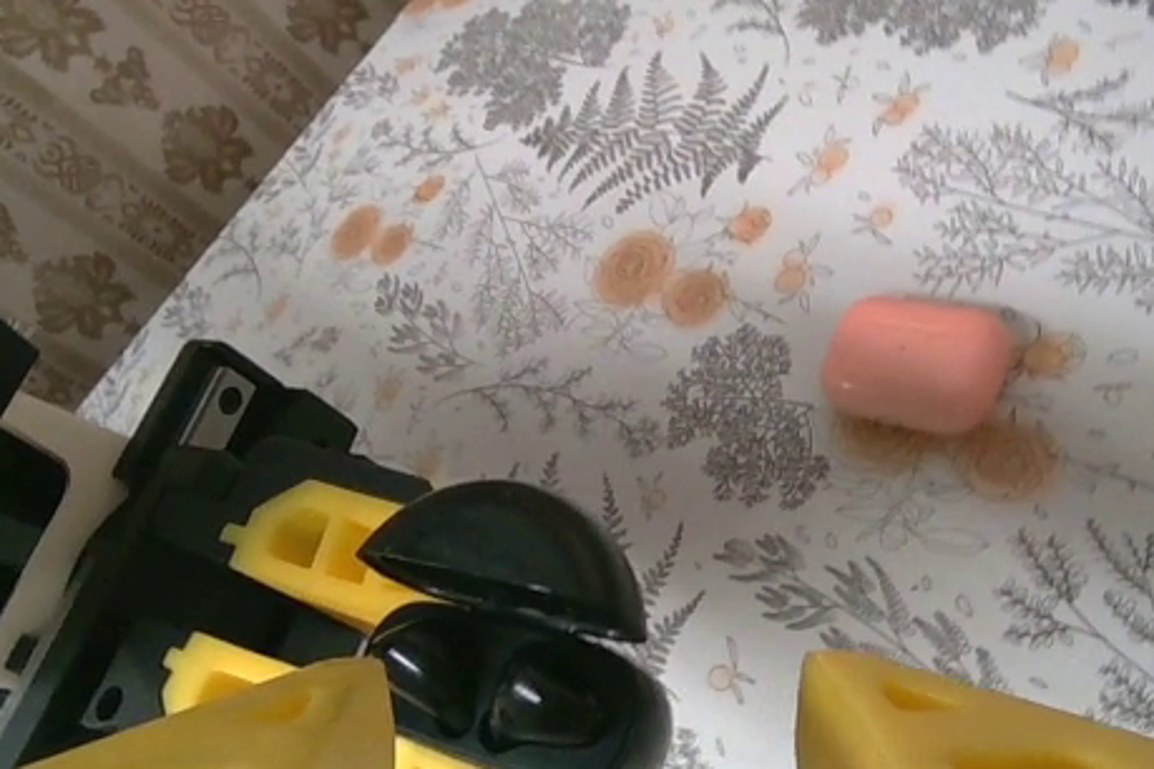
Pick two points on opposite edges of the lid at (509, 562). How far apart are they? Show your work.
Actual size ≈ 1.9 cm
Edge pixels: (498, 610), (528, 486)
Apparent size = √((528 − 498)² + (610 − 486)²) = 128 px
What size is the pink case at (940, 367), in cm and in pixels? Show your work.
Actual size ≈ 5.8 cm
Edge pixels: (830, 344), (1005, 381)
Apparent size = √((1005 − 830)² + (381 − 344)²) = 179 px
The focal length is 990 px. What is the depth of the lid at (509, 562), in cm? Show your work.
Depth = focal length × actual size / apparent size = 990 × 1.9 / 128 = 14.7 cm
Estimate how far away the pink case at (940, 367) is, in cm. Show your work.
Depth = focal length × actual size / apparent size = 990 × 5.8 / 179 = 32.1 cm
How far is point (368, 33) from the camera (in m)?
0.78
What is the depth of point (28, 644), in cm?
18.3
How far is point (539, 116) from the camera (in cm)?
54.8
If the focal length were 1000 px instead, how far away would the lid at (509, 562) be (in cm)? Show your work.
Depth = focal length × actual size / apparent size = 1000 × 1.9 / 128 = 14.8 cm
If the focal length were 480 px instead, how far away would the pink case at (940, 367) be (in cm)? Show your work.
Depth = focal length × actual size / apparent size = 480 × 5.8 / 179 = 15.6 cm
